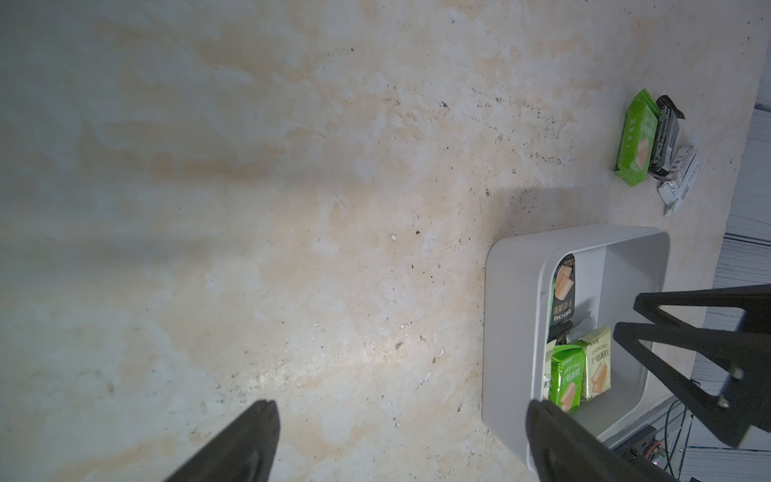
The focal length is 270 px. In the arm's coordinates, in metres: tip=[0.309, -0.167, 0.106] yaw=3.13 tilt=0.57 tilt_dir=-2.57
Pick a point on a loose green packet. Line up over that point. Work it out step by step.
Loose green packet: at (635, 141)
Spot straight below the gripper: (322, 308)
Offset right in the image: about 0.324 m
Offset up in the image: about 0.120 m
Image right, in the arm's axes = (cos(yaw), sin(yaw)) = (cos(3.13), sin(3.13)) = (-1.000, 0.012)
Image up, in the arm's axes = (-sin(yaw), cos(yaw)) = (-0.012, -1.000)
Move = offset right * image right + offset up * image up = 0.324 * (-1.000, 0.012) + 0.120 * (-0.012, -1.000) = (-0.325, -0.116) m
New position = tip + move = (0.309, -0.167) + (-0.325, -0.116) = (-0.016, -0.283) m
Distance to move = sqrt((-0.325)^2 + (-0.116)^2) = 0.345 m
Lined up before the move (within 0.02 m)? 0.345 >= 0.02, so no
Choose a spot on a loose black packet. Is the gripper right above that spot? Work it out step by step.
Loose black packet: at (667, 137)
Spot straight below the gripper: (322, 308)
Offset right in the image: about 0.393 m
Offset up in the image: about 0.130 m
Image right, in the arm's axes = (cos(yaw), sin(yaw)) = (cos(3.13), sin(3.13)) = (-1.000, 0.012)
Image up, in the arm's axes = (-sin(yaw), cos(yaw)) = (-0.012, -1.000)
Move = offset right * image right + offset up * image up = 0.393 * (-1.000, 0.012) + 0.130 * (-0.012, -1.000) = (-0.395, -0.125) m
New position = tip + move = (0.309, -0.167) + (-0.395, -0.125) = (-0.086, -0.292) m
Distance to move = sqrt((-0.395)^2 + (-0.125)^2) = 0.414 m
Lined up (within 0.02 m)? 0.414 >= 0.02, so no
